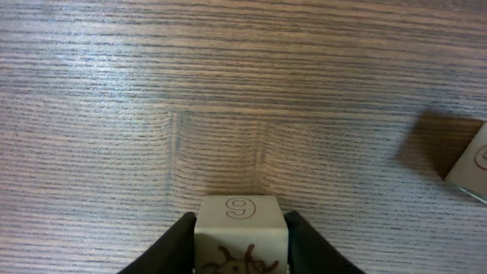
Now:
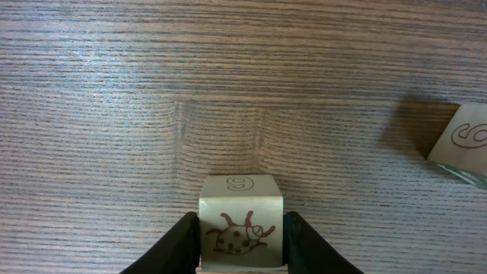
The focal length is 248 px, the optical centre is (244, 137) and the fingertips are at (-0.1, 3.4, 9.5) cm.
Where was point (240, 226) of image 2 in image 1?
[239, 261]
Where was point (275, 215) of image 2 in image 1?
[279, 250]
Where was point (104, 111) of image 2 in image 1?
[91, 121]
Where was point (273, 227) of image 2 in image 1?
[276, 262]
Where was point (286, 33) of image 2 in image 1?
[293, 39]
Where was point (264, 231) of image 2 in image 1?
[266, 266]
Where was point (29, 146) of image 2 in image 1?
[9, 158]
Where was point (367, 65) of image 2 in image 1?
[383, 75]
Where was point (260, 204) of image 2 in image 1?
[262, 236]
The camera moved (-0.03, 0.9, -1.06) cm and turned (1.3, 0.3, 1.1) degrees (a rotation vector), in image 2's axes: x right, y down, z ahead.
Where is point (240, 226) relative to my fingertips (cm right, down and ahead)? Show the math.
In image 1: (239, 261)
Lens distortion: small
Without the rotation = (239, 261) rotated by (-1.3, -0.3, -1.1) degrees = (240, 268)
Disparity in y = 268 - 226 = 42 px
Pixels from centre = 268 - 137 = 131 px
Depth = (focal length * move down - pixels from centre * move ahead) / disparity = (248 * 0.9 - 131 * (-1.06)) / 42 = (223.2 - (-138.86)) / 42 = 362.06 / 42 = 8.6 cm
Right of the camera = (x - centre x) * depth / focal length = (240 - 244) * 8.6 / 248 = -0.1 cm
Down from the camera = (y - centre y) * depth / focal length = (226 - 137) * 8.6 / 248 = 3.1 cm
Offset = (right, down, depth) - fingertips = (-0.1, 3.1, 8.6) - (-0.1, 3.4, 9.5) = (0.0, -0.3, -0.9) cm
Between the fingers? yes
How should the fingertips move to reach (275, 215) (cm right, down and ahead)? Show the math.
In image 1: (279, 250)
Lens distortion: small
Without the rotation = (279, 250) rotated by (-1.3, -0.3, -1.1) degrees = (280, 256)
Disparity in y = 256 - 215 = 41 px
Pixels from centre = 256 - 137 = 119 px
Depth = (focal length * move down - pixels from centre * move ahead) / disparity = (248 * 0.9 - 119 * (-1.06)) / 41 = (223.2 - (-126.14)) / 41 = 349.34 / 41 = 8.5 cm
Right of the camera = (x - centre x) * depth / focal length = (275 - 244) * 8.5 / 248 = 1.1 cm
Down from the camera = (y - centre y) * depth / focal length = (215 - 137) * 8.5 / 248 = 2.7 cm
Offset = (right, down, depth) - fingertips = (1.1, 2.7, 8.5) - (-0.1, 3.4, 9.5) = (1.2, -0.7, -1.0) cm
Between the fingers? maybe
